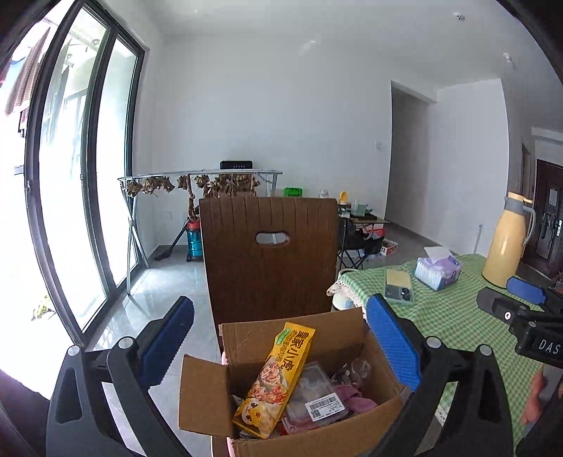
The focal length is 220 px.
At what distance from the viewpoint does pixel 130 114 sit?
1.431 meters

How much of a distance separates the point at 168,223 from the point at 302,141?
1.845m

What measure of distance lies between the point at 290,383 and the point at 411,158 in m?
4.178

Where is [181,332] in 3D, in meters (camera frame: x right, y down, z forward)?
(-0.049, 0.048, 0.093)

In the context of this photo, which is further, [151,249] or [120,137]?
[151,249]

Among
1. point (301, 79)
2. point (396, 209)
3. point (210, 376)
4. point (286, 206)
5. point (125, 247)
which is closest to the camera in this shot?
point (210, 376)

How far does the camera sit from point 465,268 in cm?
56.1

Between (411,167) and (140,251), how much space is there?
428.8cm

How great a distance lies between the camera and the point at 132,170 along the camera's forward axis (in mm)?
1674

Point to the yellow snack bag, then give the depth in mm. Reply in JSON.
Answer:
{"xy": [277, 376], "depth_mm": 310}

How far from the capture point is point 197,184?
5.719 ft

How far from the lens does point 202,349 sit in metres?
1.103

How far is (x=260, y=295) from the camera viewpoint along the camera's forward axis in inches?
23.85

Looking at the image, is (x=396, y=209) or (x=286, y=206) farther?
(x=396, y=209)

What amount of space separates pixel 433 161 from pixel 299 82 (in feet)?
8.140

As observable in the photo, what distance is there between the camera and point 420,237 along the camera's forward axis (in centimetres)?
323.1

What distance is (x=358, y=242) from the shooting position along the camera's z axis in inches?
64.58

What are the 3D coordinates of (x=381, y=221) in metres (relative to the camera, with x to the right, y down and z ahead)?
(1.151, -0.179, 2.268)
